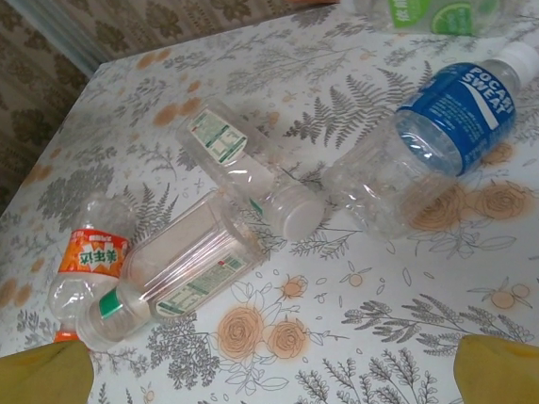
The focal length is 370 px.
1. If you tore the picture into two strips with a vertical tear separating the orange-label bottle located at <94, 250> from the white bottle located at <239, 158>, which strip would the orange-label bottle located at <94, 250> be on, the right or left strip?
Left.
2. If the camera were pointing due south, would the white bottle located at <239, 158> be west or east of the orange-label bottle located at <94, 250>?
West.
